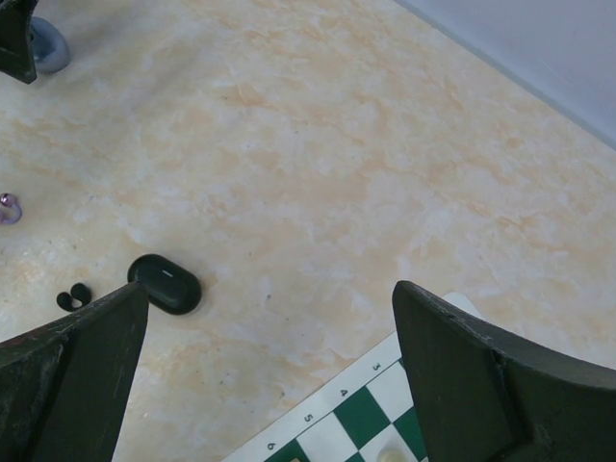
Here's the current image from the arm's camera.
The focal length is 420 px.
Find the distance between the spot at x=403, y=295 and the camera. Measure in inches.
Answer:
5.5in
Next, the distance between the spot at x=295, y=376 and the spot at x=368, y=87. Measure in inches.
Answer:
12.8in
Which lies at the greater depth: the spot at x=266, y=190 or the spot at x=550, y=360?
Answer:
the spot at x=266, y=190
